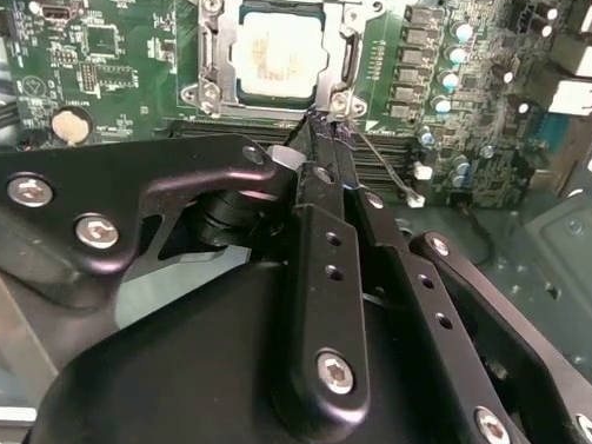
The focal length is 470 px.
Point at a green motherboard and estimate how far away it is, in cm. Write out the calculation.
Pixel: (163, 12)
Opposite edges: (6, 47), (587, 47)
Size in the image = 587 - 6 = 581 px
True size: about 29.1 cm
Distance = focal length * true size / size in the image = 470 * 29.1 / 581 = 23.5 cm
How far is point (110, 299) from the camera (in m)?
0.071
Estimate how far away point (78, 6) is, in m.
0.230
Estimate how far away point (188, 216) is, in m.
0.107
